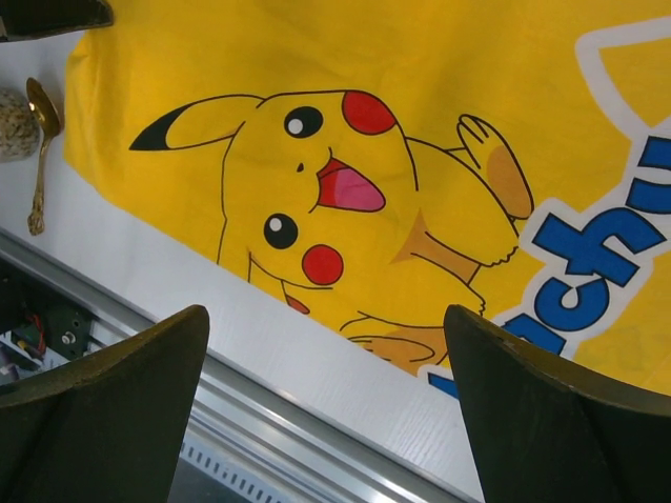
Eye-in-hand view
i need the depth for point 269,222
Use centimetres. About 33.0 centimetres.
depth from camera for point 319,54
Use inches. About 10.9 inches.
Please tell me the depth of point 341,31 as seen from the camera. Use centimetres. About 26.9 centimetres.
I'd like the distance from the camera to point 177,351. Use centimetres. About 11.7 centimetres.
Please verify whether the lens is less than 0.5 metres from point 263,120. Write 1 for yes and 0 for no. 1
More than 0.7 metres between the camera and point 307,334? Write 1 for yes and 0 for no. 0
